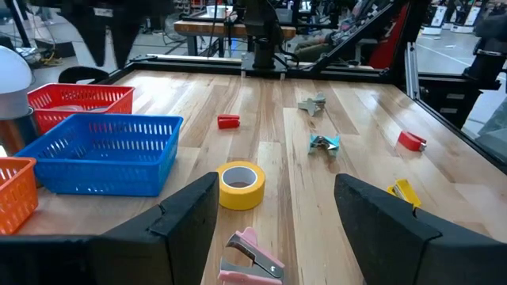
Prompt: Is it correct to say that the pink staple remover sits nearer to the camera than the yellow tape roll?
Response: yes

Prompt: With view-space z negative in front of the camera, would the pink staple remover or the yellow tape roll have a z of greater magnitude? Answer the yellow tape roll or the pink staple remover.
Response: the yellow tape roll

Prompt: Is the blue basket at x=104, y=154 lost if only the right half of the frame is kept?
Response: yes

